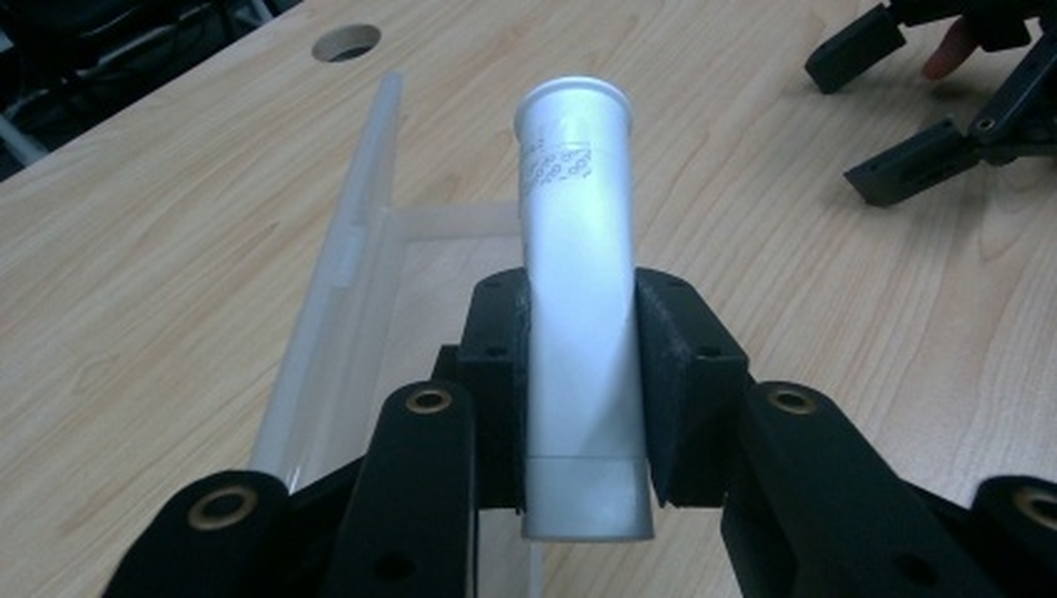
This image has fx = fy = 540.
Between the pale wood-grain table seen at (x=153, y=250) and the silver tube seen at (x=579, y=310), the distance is 27 cm.
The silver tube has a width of 2 cm.
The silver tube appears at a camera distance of 10 cm.
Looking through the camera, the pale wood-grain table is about 28 cm away.
